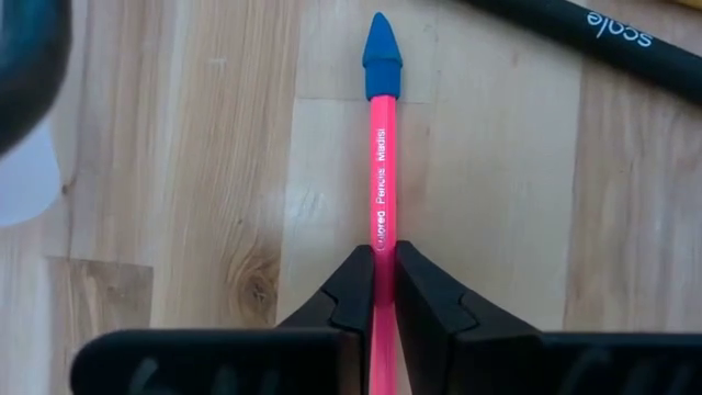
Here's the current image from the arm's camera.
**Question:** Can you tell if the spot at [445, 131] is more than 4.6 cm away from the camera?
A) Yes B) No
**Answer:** A

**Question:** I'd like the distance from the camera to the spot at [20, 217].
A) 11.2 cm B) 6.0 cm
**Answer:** A

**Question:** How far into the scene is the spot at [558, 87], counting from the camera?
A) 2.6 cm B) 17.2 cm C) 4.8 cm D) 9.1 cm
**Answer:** D

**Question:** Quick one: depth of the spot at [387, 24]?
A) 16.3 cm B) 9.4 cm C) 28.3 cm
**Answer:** B

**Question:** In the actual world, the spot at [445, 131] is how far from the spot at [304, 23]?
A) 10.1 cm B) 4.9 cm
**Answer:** B

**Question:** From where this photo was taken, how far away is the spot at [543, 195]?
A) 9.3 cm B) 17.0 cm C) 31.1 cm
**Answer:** A

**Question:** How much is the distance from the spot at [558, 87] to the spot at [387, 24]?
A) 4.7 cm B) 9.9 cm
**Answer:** A

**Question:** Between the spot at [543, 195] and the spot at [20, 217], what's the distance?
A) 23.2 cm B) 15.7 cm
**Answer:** B

